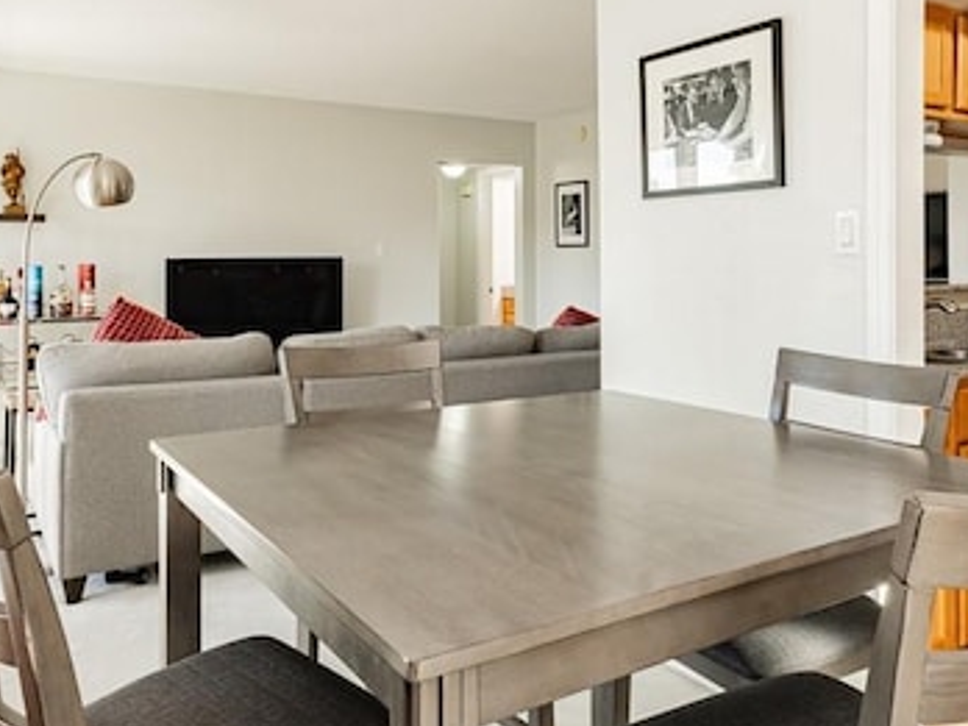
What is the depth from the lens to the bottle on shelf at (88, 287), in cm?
559.0
